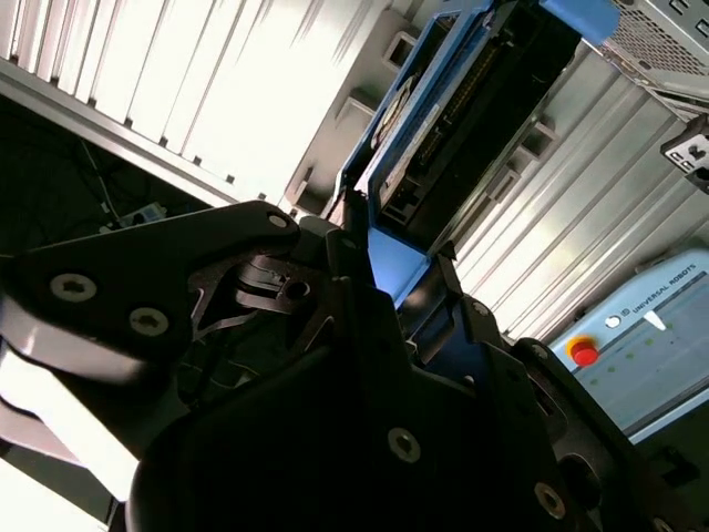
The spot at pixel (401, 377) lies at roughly 8 centimeters from the camera.
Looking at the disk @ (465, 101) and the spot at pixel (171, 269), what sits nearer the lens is the spot at pixel (171, 269).
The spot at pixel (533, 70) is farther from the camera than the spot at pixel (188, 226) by 3 centimeters.
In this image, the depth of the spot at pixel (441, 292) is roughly 13 centimeters.
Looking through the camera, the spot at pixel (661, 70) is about 34 centimeters away.
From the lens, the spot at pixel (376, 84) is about 43 centimeters away.
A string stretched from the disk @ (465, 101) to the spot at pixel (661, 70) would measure 31 centimeters.
